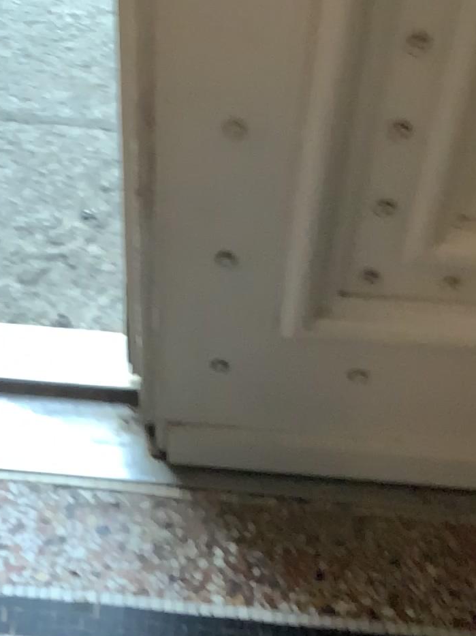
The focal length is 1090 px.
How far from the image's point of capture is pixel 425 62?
1054 mm

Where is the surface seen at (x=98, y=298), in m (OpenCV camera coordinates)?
(-0.23, -0.03, 1.76)

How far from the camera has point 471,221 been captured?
3.94 ft

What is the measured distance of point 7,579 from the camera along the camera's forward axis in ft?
4.69

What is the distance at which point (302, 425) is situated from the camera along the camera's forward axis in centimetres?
146

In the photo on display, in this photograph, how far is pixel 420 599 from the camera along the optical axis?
1.44 metres

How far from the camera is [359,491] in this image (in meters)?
1.53

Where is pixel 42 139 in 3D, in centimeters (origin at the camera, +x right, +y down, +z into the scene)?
(-37, -34, 202)

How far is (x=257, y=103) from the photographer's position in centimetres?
109

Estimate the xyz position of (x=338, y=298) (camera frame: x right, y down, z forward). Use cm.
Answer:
(12, -2, 127)

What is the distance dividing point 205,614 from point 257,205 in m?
0.55

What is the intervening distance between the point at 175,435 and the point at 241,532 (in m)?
0.16

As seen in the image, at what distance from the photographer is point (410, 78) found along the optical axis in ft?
3.50

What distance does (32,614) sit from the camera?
1397 millimetres
